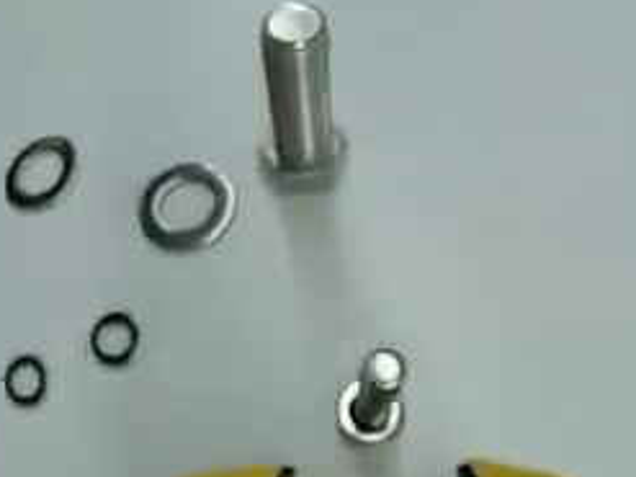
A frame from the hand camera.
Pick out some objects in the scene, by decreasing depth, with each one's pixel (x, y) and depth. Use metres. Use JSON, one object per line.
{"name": "silver metal washer", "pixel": [209, 230], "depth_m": 0.187}
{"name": "large silver bolt", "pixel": [307, 148], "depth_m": 0.182}

